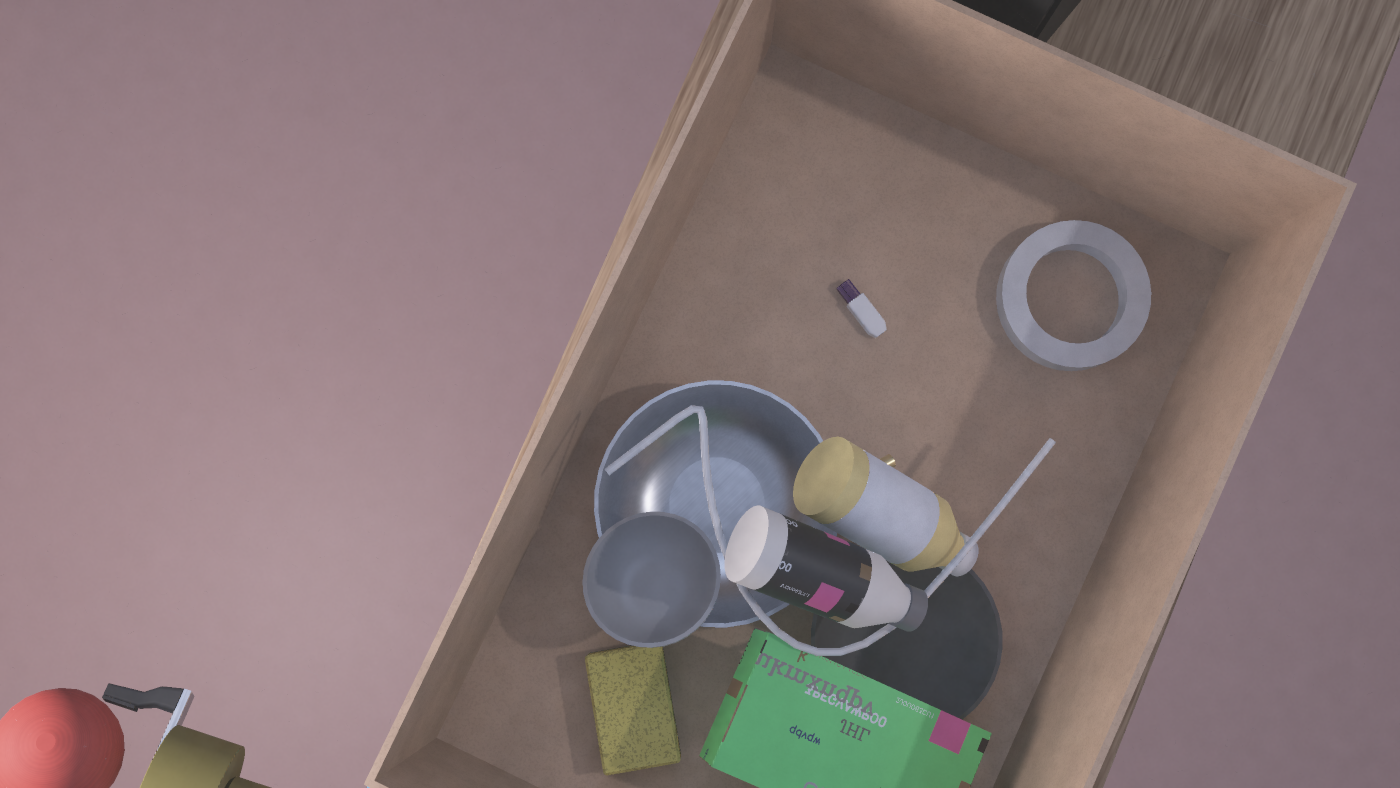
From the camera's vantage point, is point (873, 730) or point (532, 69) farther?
point (532, 69)

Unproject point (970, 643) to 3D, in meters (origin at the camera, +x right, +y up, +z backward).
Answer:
(0.201, -0.185, -1.141)

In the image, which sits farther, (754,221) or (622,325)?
(754,221)

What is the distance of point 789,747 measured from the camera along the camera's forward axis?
3.423ft

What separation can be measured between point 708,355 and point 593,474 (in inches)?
4.97

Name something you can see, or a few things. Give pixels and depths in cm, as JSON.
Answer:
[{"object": "box", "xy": [833, 728], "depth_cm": 105.1}, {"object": "bowl", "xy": [651, 579], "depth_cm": 110.5}]

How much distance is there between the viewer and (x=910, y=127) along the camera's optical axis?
119.5 centimetres

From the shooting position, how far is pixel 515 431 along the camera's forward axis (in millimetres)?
2000

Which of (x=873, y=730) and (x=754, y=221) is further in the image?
(x=754, y=221)

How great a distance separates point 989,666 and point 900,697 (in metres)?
0.10

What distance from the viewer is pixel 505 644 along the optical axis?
1.16 m

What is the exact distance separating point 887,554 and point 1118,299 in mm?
291

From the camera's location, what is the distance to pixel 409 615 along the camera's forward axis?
6.483 ft

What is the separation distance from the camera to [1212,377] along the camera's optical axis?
1070 mm

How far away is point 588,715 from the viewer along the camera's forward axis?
1149mm

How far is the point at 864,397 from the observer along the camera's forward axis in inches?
46.18

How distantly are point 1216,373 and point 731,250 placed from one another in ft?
1.21

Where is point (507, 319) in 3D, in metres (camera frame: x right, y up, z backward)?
(-0.253, 0.098, -2.015)
